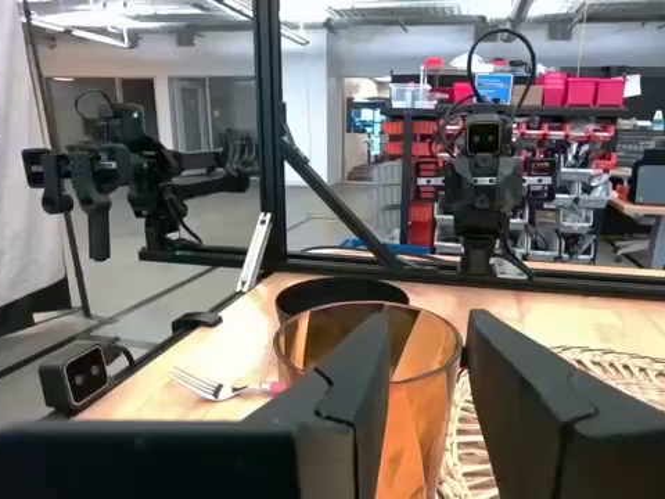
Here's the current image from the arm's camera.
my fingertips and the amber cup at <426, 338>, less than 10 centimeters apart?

no

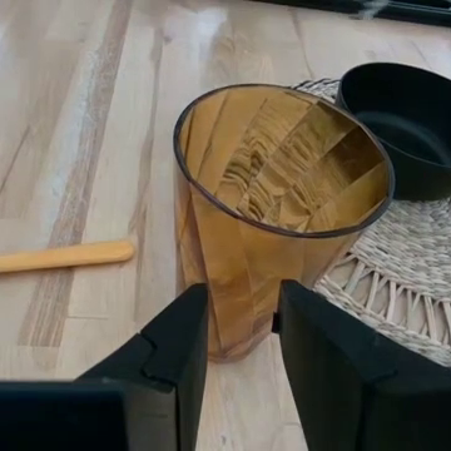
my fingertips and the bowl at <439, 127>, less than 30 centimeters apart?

no

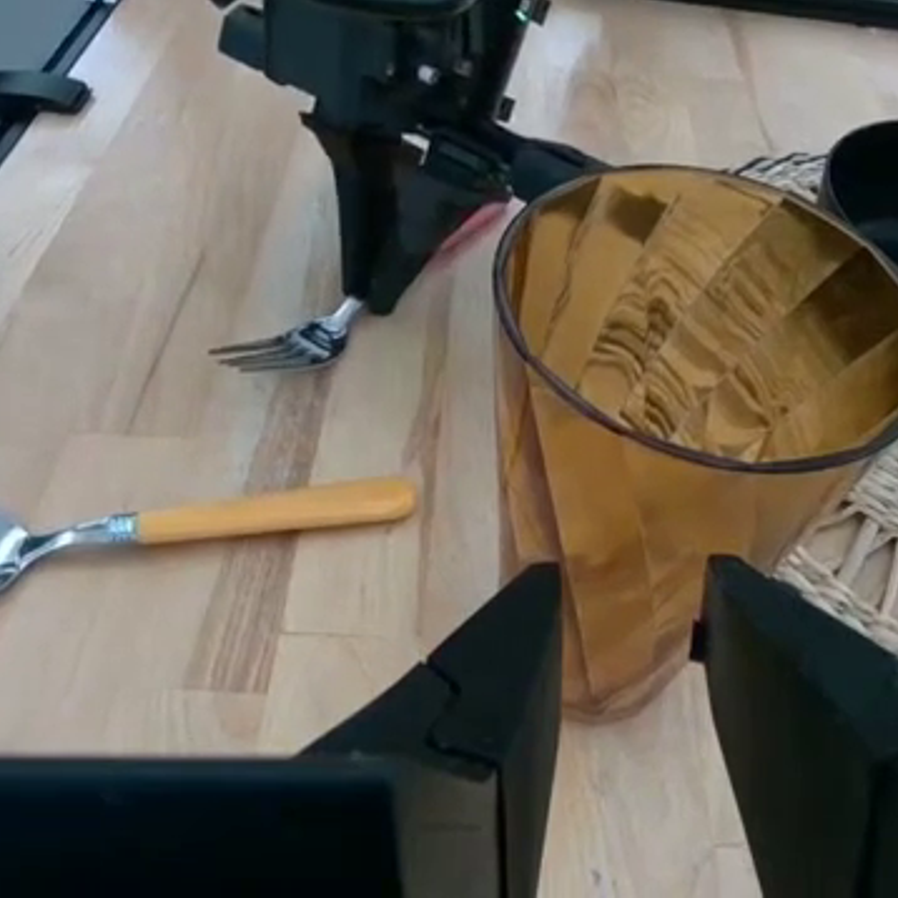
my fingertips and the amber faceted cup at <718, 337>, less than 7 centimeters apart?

no

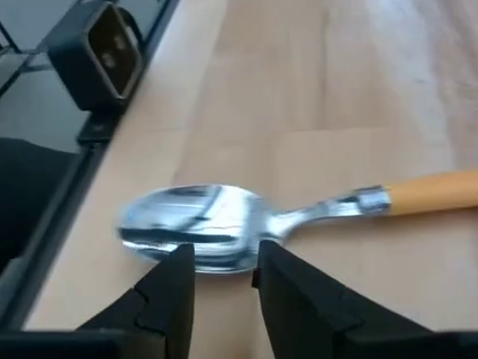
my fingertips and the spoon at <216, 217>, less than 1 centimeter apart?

no

